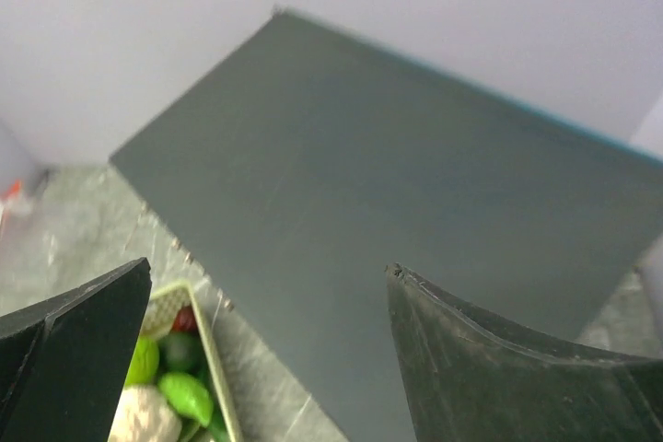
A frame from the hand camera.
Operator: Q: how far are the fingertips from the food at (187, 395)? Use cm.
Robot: Straight-line range from the fingertips to the food at (187, 395): 42.1 cm.
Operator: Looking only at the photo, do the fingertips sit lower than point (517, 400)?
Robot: No.
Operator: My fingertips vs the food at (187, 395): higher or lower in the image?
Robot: The fingertips are higher in the image.
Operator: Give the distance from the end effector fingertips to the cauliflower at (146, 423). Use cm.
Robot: From the end effector fingertips to the cauliflower at (146, 423) it is 41.5 cm.
